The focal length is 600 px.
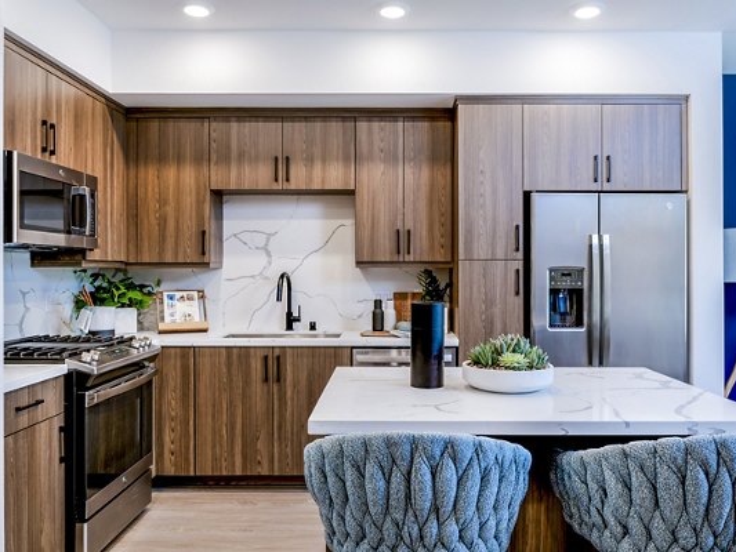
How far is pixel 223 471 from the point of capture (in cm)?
355

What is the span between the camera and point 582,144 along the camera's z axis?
3.47 meters

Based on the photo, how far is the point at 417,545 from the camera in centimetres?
130

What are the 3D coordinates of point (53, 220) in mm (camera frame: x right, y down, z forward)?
(-1426, -254, 2775)

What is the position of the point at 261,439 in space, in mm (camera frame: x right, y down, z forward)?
(-623, 962, 3556)

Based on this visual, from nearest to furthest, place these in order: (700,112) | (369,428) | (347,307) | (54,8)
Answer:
(369,428)
(54,8)
(700,112)
(347,307)

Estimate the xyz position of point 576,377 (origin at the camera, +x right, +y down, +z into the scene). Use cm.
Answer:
(78, 38, 223)

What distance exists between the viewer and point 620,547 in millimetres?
1350

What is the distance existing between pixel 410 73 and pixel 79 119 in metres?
1.81

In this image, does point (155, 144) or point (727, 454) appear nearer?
point (727, 454)

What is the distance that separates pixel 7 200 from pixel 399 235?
6.91ft

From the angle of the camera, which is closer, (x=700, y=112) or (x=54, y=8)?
(x=54, y=8)

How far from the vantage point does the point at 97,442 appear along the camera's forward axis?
2673 millimetres

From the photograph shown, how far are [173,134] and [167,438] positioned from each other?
1.85 meters

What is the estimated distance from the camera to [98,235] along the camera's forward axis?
135 inches

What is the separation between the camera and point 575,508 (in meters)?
1.50

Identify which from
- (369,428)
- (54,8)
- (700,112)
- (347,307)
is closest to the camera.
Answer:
(369,428)

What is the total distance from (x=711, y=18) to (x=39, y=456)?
12.7ft

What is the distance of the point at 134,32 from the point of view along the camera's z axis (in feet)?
11.4

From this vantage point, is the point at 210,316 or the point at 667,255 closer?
the point at 667,255

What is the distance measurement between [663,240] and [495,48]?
1472mm

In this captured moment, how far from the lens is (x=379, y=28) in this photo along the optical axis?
3.42 metres

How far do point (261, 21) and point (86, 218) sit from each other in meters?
1.42
